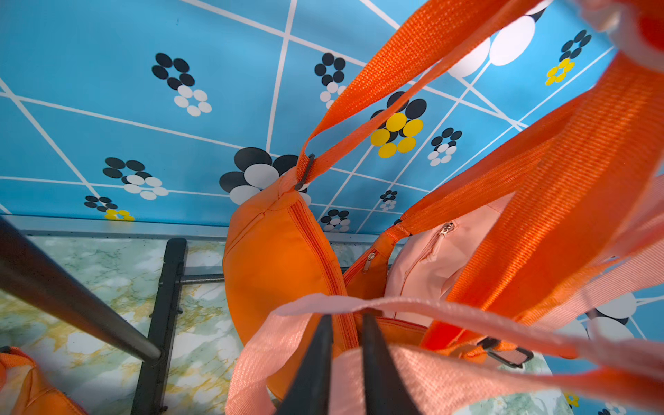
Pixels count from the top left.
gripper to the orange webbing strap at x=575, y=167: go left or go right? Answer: Right, judging by the image.
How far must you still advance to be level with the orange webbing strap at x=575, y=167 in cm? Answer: Something like 2.2 centimetres.
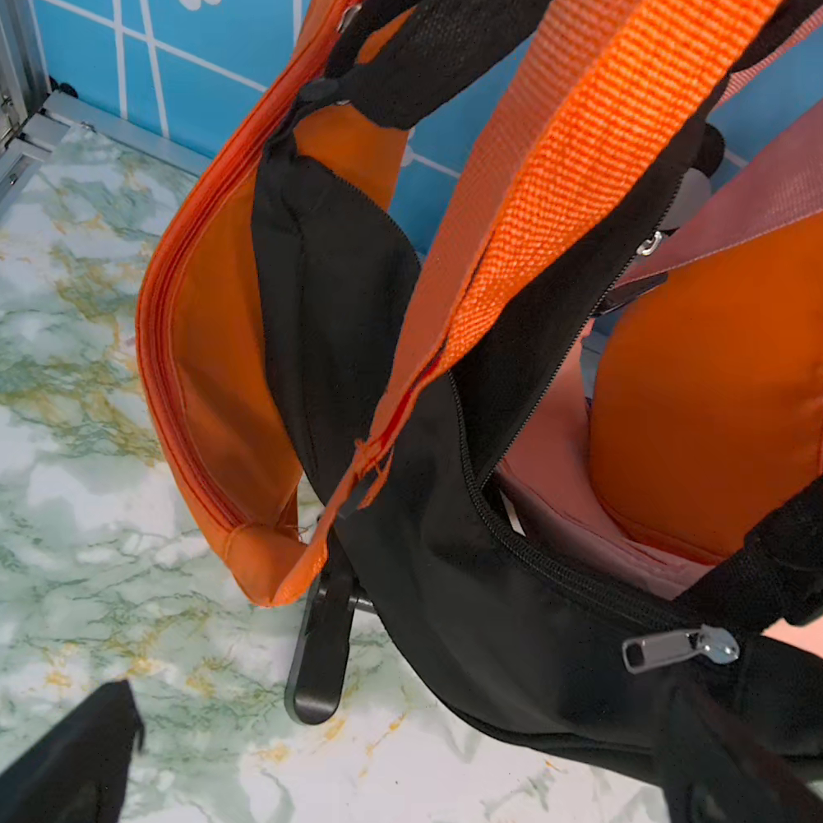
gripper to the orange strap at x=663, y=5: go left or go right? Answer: Right, judging by the image.
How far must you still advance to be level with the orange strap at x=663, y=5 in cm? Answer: Something like 4.0 centimetres.
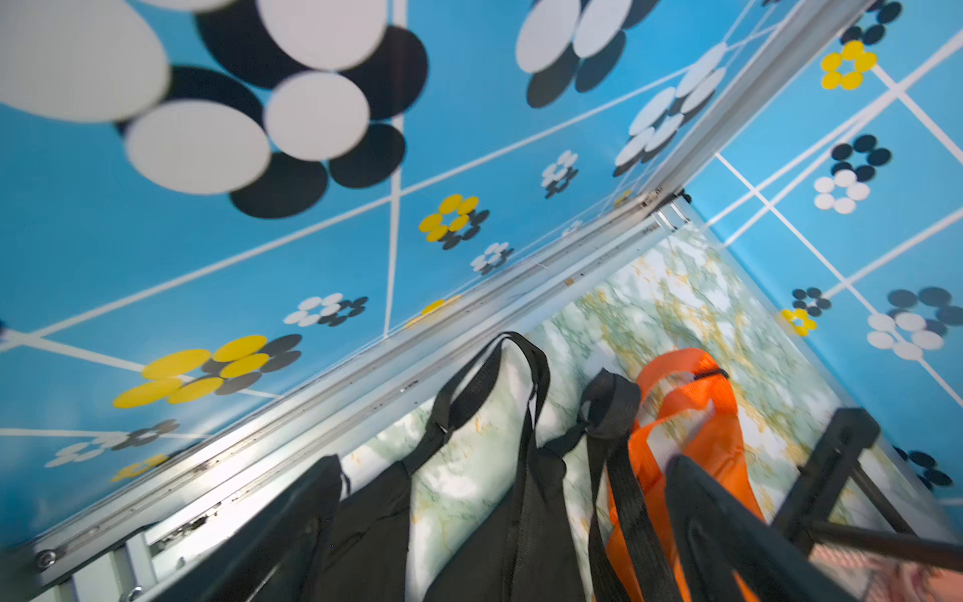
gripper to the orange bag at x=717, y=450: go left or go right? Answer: Right, judging by the image.
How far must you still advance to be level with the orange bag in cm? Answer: Something like 15.3 centimetres.
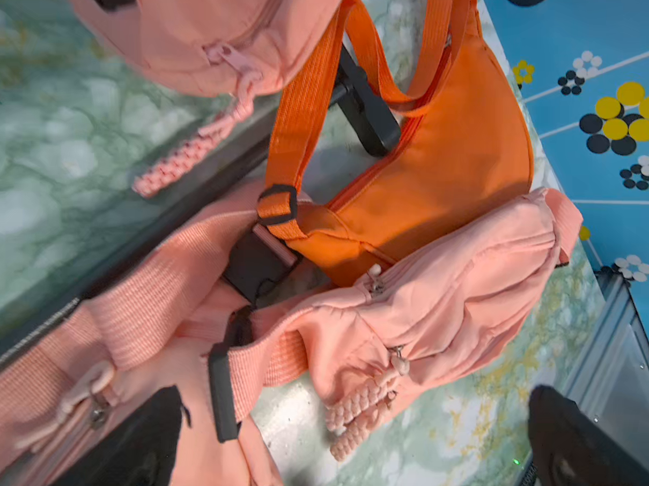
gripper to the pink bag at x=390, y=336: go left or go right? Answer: Right, judging by the image.
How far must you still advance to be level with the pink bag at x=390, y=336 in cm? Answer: Something like 11.7 centimetres.
